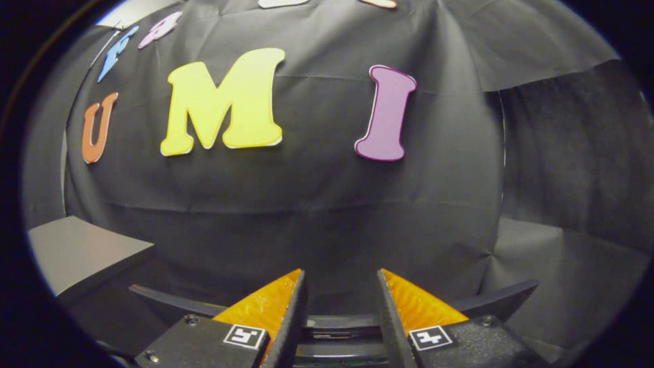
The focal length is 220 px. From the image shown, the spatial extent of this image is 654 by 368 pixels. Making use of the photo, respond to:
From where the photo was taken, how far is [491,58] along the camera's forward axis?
1.217 ft

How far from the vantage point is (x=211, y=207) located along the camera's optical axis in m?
0.527

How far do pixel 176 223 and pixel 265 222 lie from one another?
29.5 centimetres

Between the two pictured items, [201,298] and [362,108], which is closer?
[362,108]

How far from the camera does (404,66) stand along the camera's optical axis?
1.638 ft

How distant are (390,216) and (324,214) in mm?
186

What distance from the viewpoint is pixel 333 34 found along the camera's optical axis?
46.8 cm

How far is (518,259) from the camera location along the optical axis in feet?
1.208

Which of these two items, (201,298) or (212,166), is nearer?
(212,166)

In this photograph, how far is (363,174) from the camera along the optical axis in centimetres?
55.3

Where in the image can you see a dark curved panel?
(502,298)

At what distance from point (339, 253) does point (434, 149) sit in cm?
42.4

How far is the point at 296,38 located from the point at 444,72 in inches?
17.37

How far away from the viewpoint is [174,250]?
538 millimetres

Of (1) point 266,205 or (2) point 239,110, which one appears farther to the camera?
(1) point 266,205

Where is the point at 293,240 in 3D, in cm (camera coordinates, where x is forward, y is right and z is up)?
(56.9, -9.2, -17.4)

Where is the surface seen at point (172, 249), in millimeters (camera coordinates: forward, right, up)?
(536, -507, -232)

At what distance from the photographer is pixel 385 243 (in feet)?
1.941
